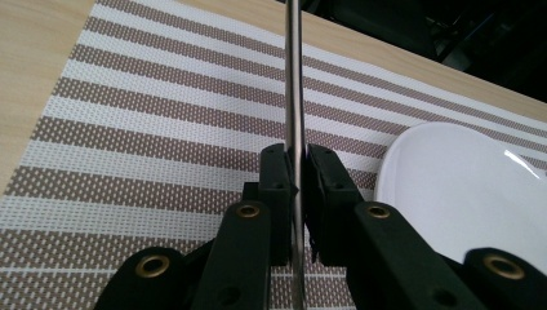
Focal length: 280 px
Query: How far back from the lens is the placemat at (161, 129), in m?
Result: 0.128 meters.
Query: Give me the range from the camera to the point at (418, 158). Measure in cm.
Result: About 17.0 centimeters.
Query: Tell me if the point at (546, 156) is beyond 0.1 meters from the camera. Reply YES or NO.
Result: YES
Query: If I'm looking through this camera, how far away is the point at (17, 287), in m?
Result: The point at (17, 287) sits about 0.083 meters away.
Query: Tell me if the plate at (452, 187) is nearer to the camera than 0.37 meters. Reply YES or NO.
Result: YES
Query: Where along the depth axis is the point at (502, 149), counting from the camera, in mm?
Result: I'd say 197 millimeters.
